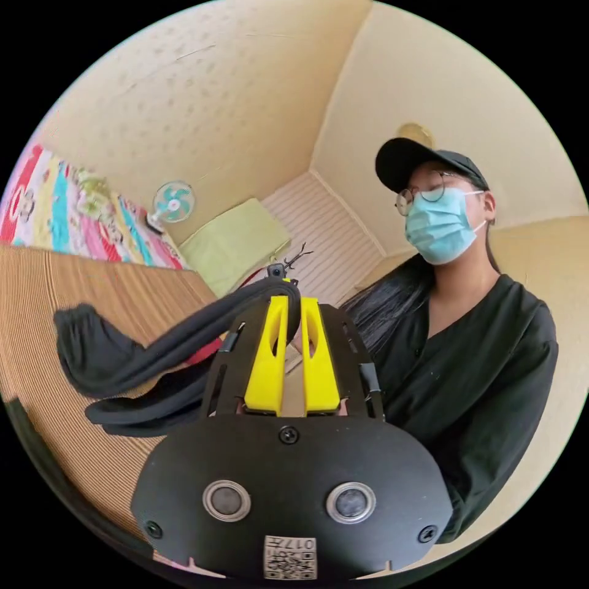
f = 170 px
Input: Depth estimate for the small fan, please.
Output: 0.94 metres
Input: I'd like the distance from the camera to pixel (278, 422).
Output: 0.05 metres
